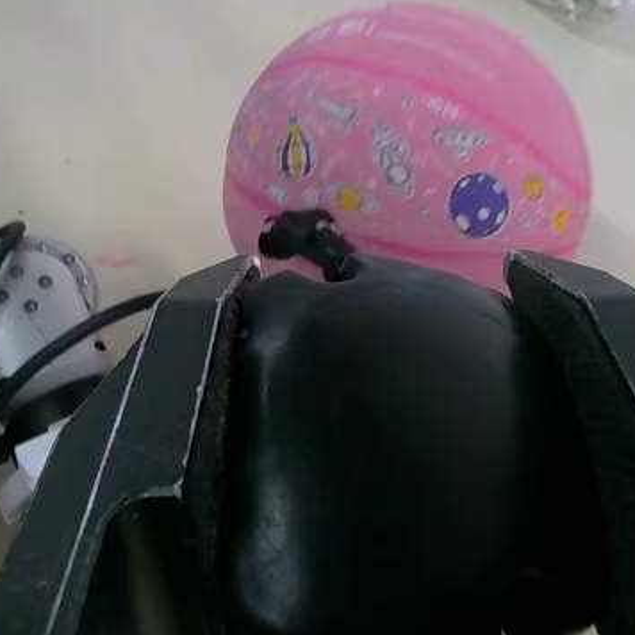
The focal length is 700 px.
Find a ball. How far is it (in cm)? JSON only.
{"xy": [409, 118], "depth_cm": 27.5}
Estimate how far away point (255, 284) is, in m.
0.09
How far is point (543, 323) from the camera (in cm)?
8.2
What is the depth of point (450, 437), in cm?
6.7
